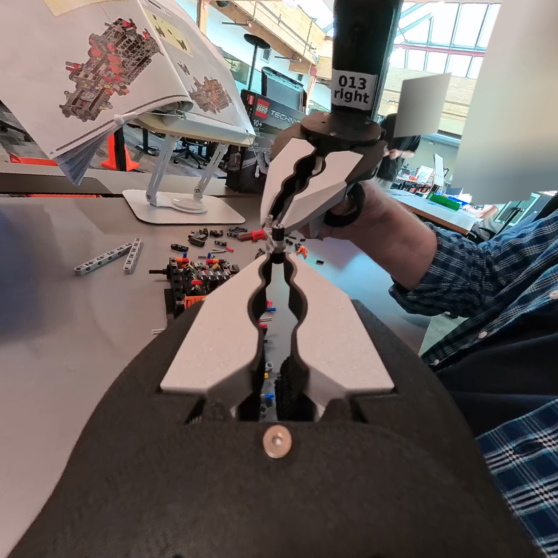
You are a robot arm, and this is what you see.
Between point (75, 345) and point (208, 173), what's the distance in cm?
approx 45.7 centimetres

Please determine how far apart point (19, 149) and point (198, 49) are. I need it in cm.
My estimate is 343.4 centimetres.

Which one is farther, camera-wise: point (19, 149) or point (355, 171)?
I think point (19, 149).

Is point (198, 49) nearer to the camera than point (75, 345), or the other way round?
Pretty sure it's point (75, 345).

